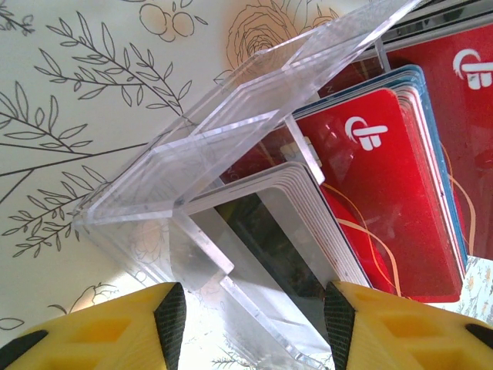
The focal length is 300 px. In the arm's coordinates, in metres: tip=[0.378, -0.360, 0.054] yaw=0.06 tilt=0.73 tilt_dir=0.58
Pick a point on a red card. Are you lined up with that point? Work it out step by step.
Red card: at (373, 161)
Where the gripper would land if it went straight down: (202, 264)
Error right in the image ≈ 0.021 m
Error up in the image ≈ 0.042 m
Image right, in the arm's axes = (cos(yaw), sin(yaw)) = (cos(0.06), sin(0.06)) = (0.998, 0.060)
Image up, in the arm's axes = (-sin(yaw), cos(yaw)) = (-0.060, 0.998)
Move = error right × image right + error up × image up = 0.021 × (0.998, 0.060) + 0.042 × (-0.060, 0.998) = (0.018, 0.043) m
Goal = tip + move = (0.378, -0.360) + (0.018, 0.043) = (0.396, -0.317) m
Length of the move = √(0.018² + 0.043²) = 0.047 m
Lined up (within 0.02 m)? 0.047 ≥ 0.02, so no
